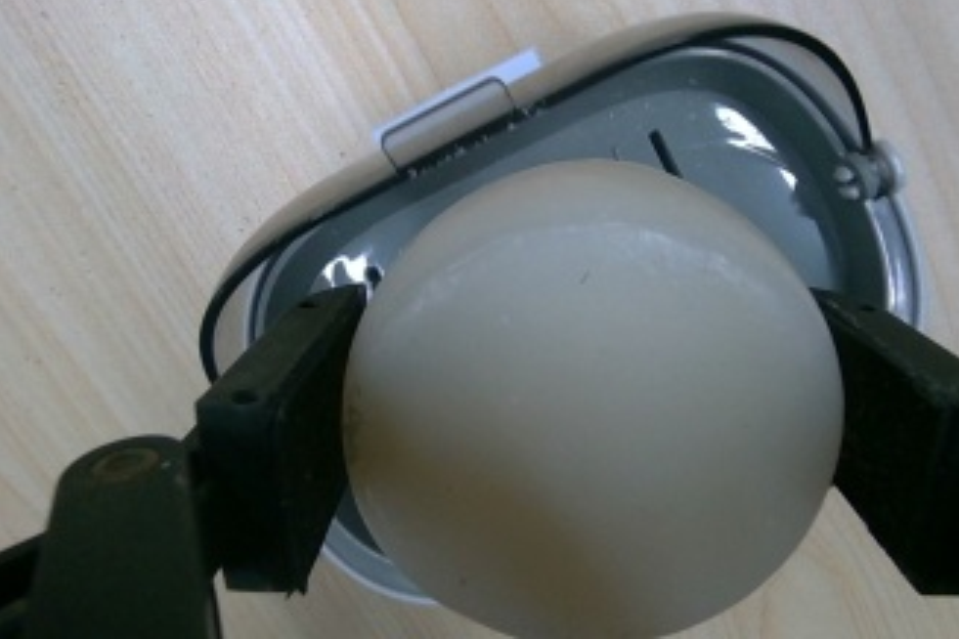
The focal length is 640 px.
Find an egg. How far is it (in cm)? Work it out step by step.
Location: (593, 388)
Endpoints: (344, 400), (843, 400)
Size in the image = 843 - 344 = 499 px
True size ≈ 6.2 cm
Depth = focal length · true size / size in the image = 640 · 6.2 / 499 = 8.0 cm
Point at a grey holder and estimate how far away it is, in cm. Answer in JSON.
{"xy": [766, 156], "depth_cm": 11.5}
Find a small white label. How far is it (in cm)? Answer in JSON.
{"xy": [520, 65], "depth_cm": 15.5}
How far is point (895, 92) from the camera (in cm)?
15.6
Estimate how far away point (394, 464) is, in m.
0.079
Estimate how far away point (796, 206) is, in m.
0.123
